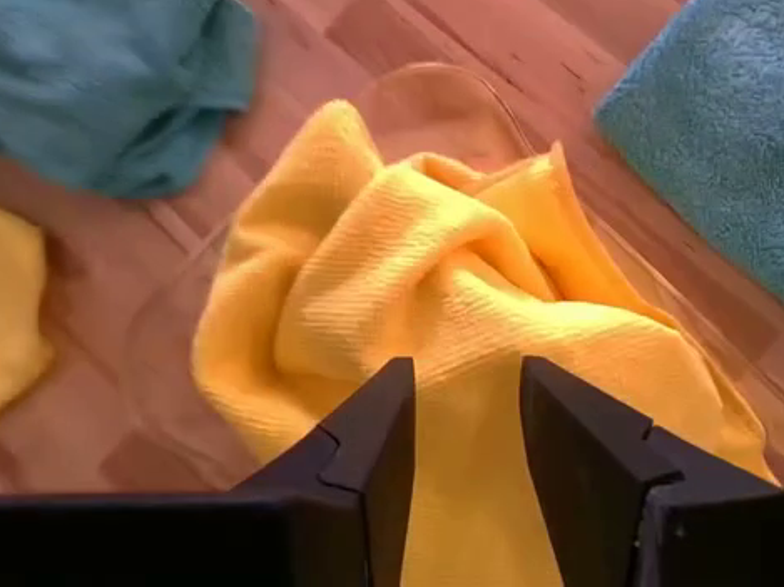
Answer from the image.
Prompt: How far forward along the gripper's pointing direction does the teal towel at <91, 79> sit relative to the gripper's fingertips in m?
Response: 0.191

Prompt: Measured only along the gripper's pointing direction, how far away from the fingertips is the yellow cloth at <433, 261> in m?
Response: 0.056

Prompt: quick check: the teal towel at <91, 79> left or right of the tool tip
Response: left

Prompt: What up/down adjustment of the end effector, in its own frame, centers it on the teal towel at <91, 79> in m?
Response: up by 0.059

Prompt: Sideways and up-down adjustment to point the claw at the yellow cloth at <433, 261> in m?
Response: left by 0.007 and up by 0.007

